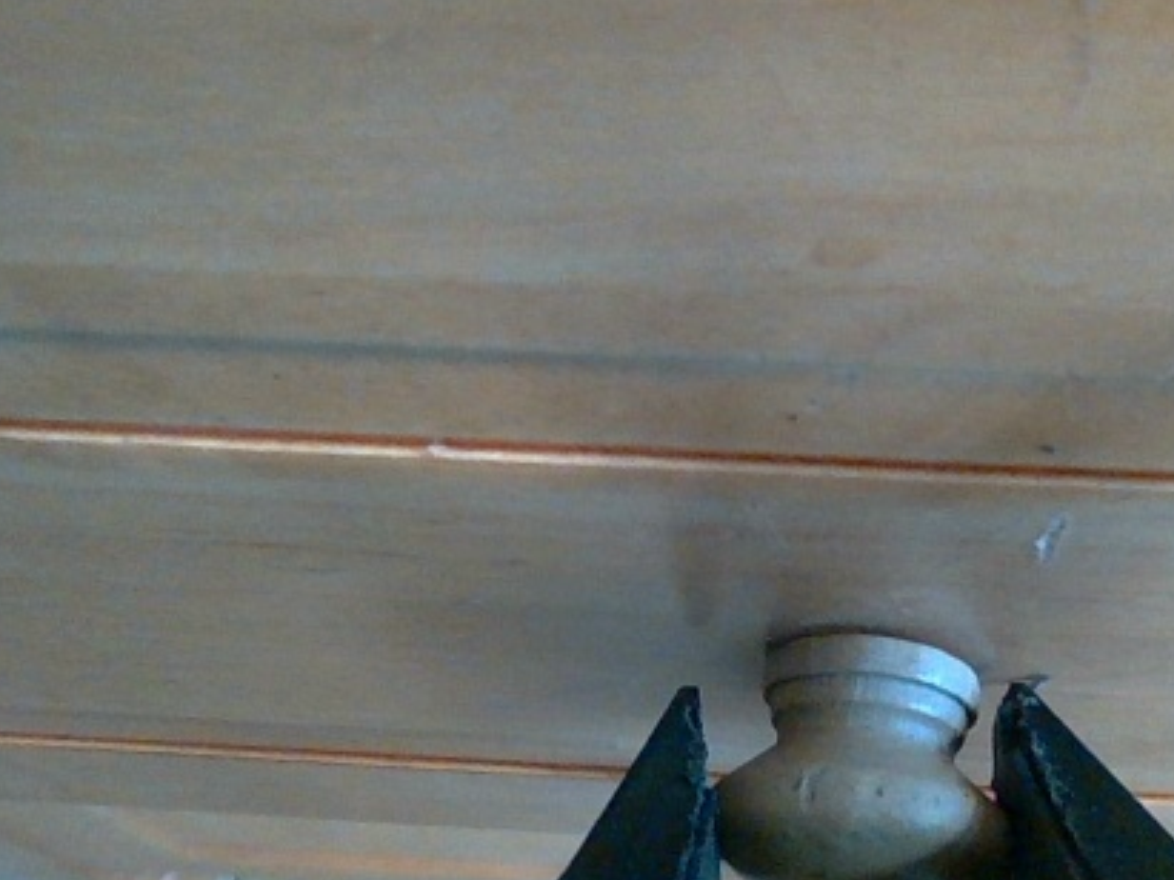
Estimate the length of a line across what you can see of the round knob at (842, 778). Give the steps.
Actual size ≈ 1.8 cm
Endpoints: (726, 778), (964, 778)
Size in the image = 964 - 726 = 238 px
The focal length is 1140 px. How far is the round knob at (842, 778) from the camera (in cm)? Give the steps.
Depth = focal length × actual size / size in the image = 1140 × 1.8 / 238 = 8.6 cm
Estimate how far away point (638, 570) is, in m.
0.09
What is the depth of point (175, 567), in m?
0.09
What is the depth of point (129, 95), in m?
0.06
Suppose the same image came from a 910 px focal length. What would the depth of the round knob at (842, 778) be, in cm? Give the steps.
Depth = focal length × actual size / size in the image = 910 × 1.8 / 238 = 6.9 cm
